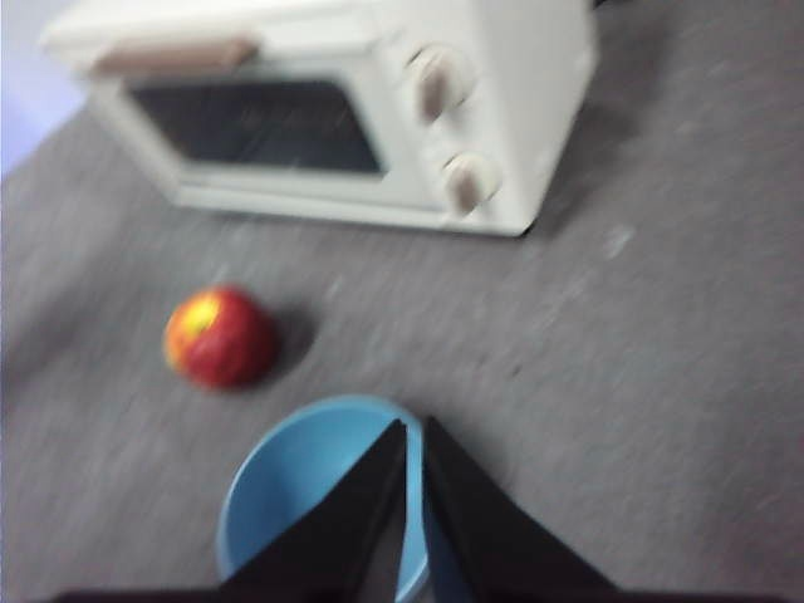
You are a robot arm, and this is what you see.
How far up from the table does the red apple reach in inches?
2.5 inches
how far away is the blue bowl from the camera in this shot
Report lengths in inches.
13.3 inches
